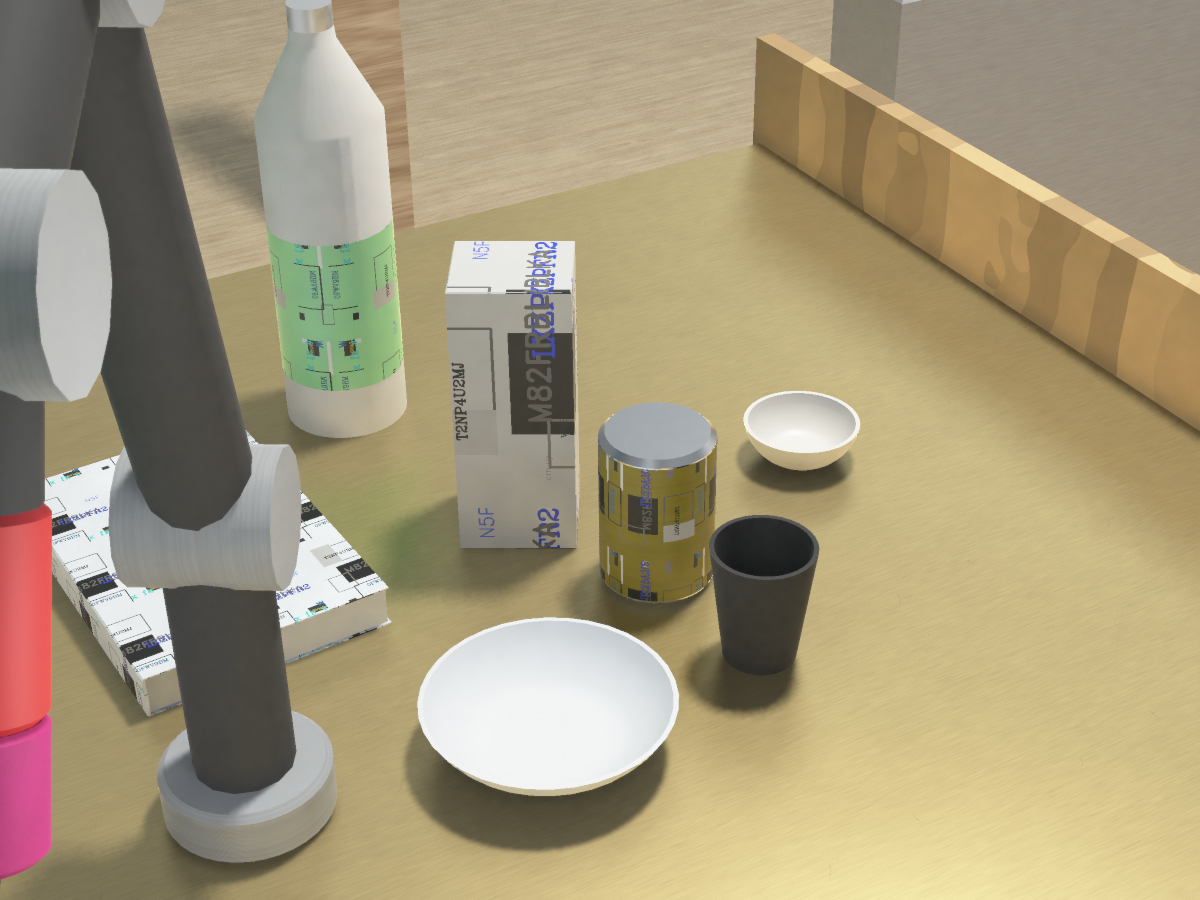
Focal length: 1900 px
If you stretched a string from the box at [514, 392] straight to pixel [757, 277], how long would it be in millimetres?
438 mm.
If you stretched a string from the bottle at [330, 233] straight to pixel [283, 154], how long would it be in millimetres?
63 mm.
If you stretched a string from pixel [102, 585] straight to pixel [698, 728], how long would it be in millimetres?
383 mm.
If you stretched a string from pixel [495, 725] straight to the bowl at [801, 428], how long would it be in millimetres?
376 mm.
If you stretched a string from pixel [775, 593] straight to the can at [656, 501], how long would it be in millimetres?
102 mm.
